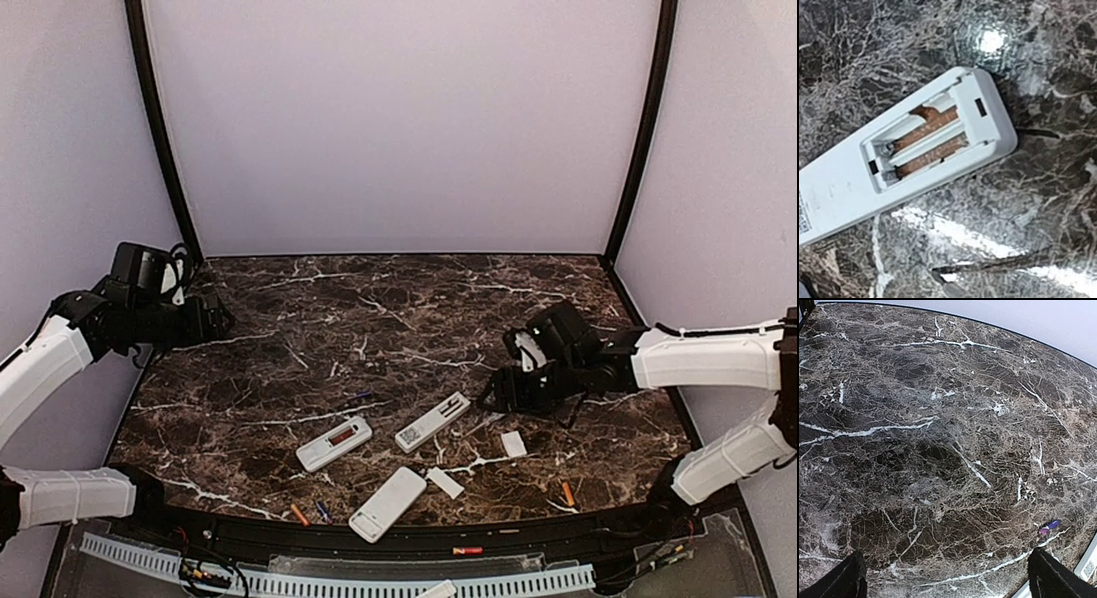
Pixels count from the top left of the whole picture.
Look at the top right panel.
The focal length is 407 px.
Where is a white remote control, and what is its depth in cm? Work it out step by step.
Pixel: (837, 178)
Edge pixels: (869, 123), (906, 201)
Size in the image = √((906 − 869)² + (201 − 123)²) = 86 px
Actual size ≈ 3.6 cm
Depth = focal length × actual size ÷ size in the image = 407 × 3.6 ÷ 86 = 17.0 cm
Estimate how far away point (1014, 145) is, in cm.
15.1
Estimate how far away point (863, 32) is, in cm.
19.6
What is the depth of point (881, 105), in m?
0.191
